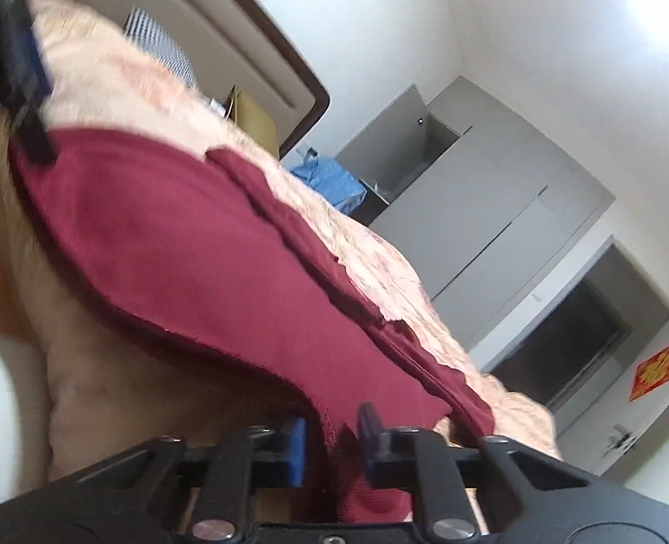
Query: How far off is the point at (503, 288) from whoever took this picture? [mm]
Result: About 3015 mm.
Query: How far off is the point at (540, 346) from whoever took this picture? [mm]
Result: About 4146 mm.
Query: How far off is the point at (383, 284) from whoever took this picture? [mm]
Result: About 1203 mm.
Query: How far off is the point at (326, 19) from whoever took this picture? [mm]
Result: About 2282 mm.
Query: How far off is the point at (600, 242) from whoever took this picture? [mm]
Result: About 2794 mm.
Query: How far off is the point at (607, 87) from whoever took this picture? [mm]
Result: About 2234 mm.
